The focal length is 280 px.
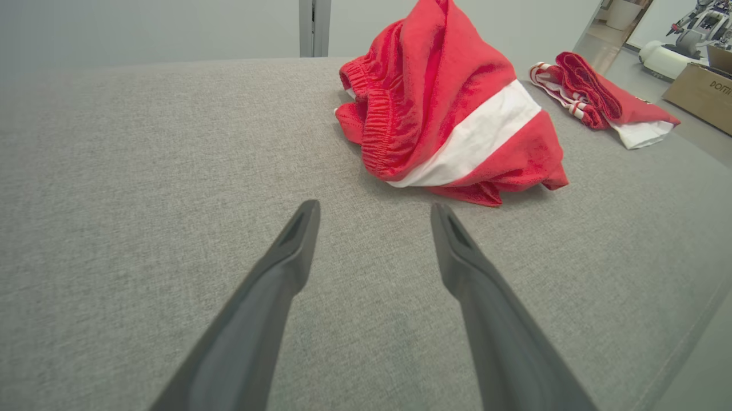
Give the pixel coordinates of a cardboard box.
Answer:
(700,94)

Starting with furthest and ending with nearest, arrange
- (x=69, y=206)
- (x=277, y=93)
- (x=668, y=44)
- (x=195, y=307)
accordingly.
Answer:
(x=668, y=44) > (x=277, y=93) > (x=69, y=206) > (x=195, y=307)

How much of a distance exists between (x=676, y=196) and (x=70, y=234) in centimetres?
51.3

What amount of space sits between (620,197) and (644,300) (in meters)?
0.107

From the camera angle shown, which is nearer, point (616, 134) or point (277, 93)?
point (277, 93)

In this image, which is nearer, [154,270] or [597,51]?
[154,270]

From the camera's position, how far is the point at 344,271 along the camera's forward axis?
0.154 meters

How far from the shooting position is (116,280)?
13.0 cm

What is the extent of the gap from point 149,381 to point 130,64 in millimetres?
677

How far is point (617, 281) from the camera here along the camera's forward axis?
0.193 metres

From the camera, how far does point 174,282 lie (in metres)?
0.135

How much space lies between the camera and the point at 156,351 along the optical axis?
0.115 metres

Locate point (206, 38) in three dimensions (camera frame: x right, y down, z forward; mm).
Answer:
(-340, -338, 585)

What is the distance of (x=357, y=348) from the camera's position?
0.433ft

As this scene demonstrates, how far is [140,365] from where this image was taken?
111 millimetres

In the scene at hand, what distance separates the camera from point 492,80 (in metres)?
0.196

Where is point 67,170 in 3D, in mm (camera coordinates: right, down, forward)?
(-190, -16, 169)

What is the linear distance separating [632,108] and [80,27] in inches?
35.86
